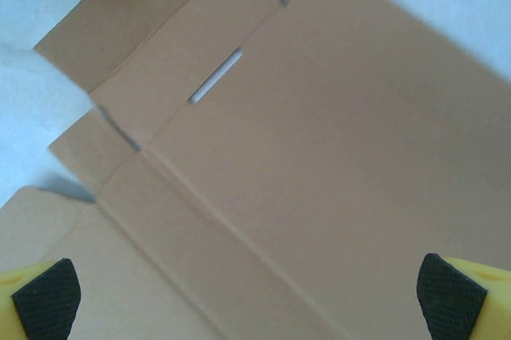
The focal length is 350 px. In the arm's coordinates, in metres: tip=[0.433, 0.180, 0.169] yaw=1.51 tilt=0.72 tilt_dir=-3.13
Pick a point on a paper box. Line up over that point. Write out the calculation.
Paper box: pixel (318, 154)
Spot straight below the gripper: (260, 254)
Gap right in the picture: about 0.043 m
Gap up in the picture: about 0.070 m
Picture right, in the arm's axes = (cos(yaw), sin(yaw)) = (cos(1.51), sin(1.51)) = (0.061, 0.998)
Picture up, in the arm's axes = (-sin(yaw), cos(yaw)) = (-0.998, 0.061)
Move = gap right * picture right + gap up * picture up = 0.043 * (0.061, 0.998) + 0.070 * (-0.998, 0.061) = (-0.067, 0.047) m
Goal = tip + move = (0.433, 0.180) + (-0.067, 0.047) = (0.366, 0.227) m
Distance to move = sqrt((-0.067)^2 + 0.047^2) = 0.082 m
Lined up already (within 0.02 m)? 0.082 >= 0.02, so no
